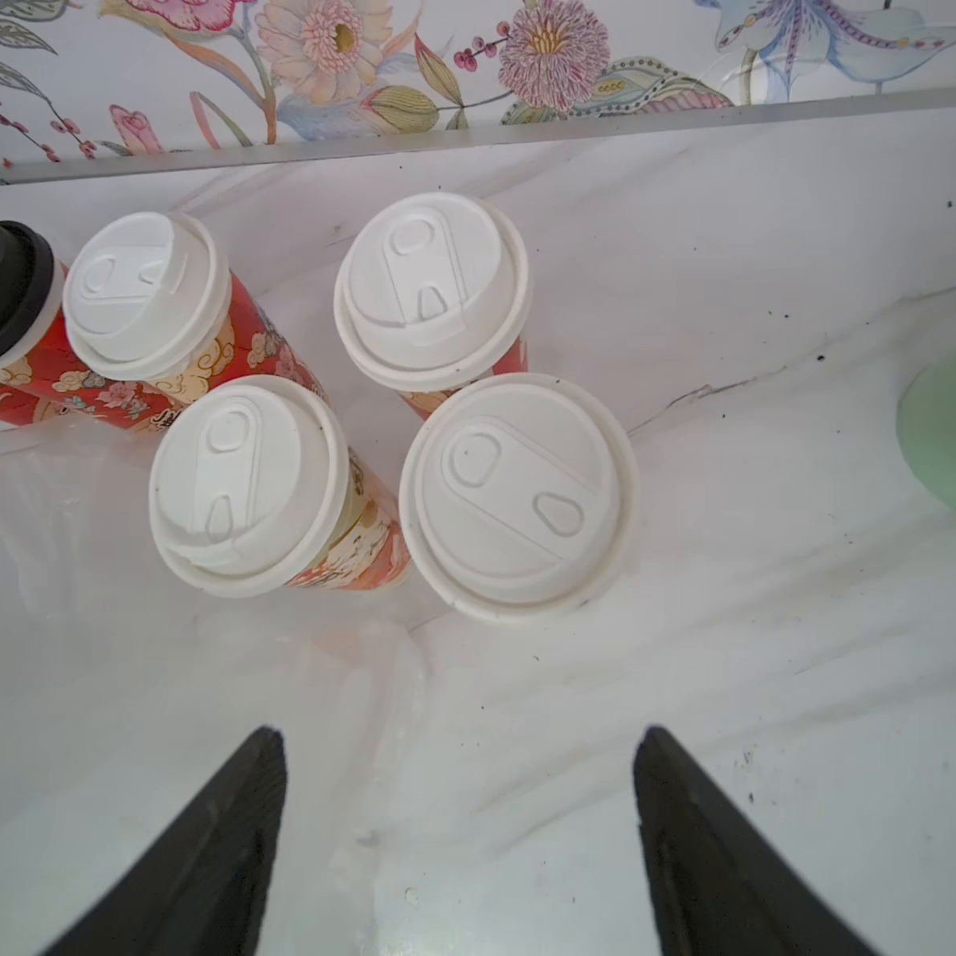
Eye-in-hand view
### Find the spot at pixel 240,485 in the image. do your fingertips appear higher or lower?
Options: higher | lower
lower

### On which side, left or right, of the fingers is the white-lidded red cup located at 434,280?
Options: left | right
left

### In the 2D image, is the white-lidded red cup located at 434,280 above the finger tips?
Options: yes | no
yes

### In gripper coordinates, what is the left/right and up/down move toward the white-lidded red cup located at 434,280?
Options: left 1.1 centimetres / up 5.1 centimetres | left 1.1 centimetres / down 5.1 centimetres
left 1.1 centimetres / up 5.1 centimetres

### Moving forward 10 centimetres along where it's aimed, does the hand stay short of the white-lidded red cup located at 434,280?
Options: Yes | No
Yes

